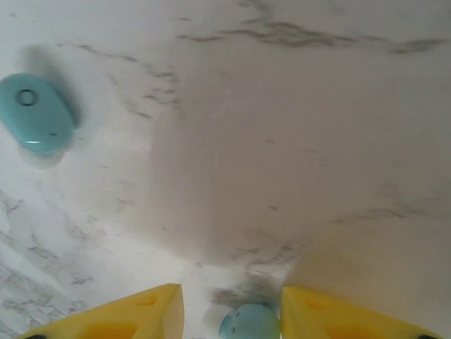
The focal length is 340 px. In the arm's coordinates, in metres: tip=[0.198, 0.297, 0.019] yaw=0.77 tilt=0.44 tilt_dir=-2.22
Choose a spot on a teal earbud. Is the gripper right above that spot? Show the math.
Teal earbud: pixel (250, 334)
Where the gripper would land: (243, 281)
Error right in the picture ~ 0.006 m
Error up in the picture ~ -0.006 m
Picture right, in the arm's axes = (cos(yaw), sin(yaw)) = (cos(0.77), sin(0.77)) = (0.718, 0.696)
Picture up, in the arm's axes = (-sin(yaw), cos(yaw)) = (-0.696, 0.718)
Move = error right * picture right + error up * picture up = 0.006 * (0.718, 0.696) + (-0.006) * (-0.696, 0.718) = (0.008, 0.000) m
New position = tip + move = (0.198, 0.297) + (0.008, 0.000) = (0.206, 0.297) m
Distance to move = sqrt(0.008**2 + 0.000**2) = 0.008 m
Lined up (within 0.02 m)? 0.008 < 0.02, so yes
